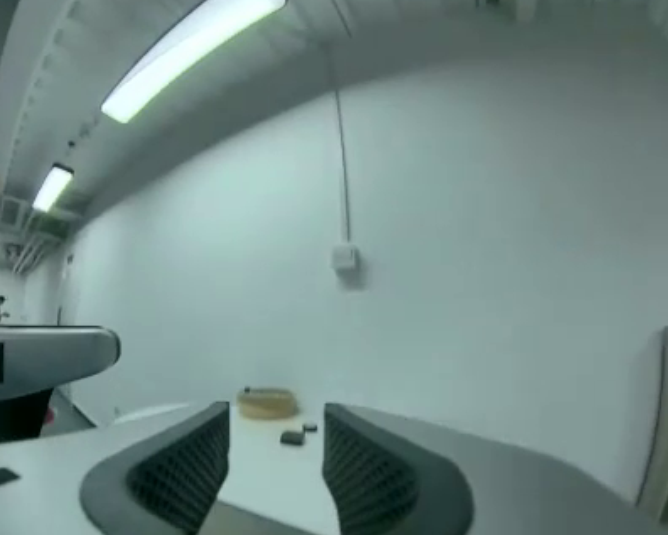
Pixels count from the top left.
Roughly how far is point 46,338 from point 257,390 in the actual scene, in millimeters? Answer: 694 mm
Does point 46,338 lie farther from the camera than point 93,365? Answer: No
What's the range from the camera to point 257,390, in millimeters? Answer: 673 mm
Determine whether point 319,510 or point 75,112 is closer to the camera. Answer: Point 319,510
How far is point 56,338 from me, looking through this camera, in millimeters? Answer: 73 mm
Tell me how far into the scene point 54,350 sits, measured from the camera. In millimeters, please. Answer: 71 mm
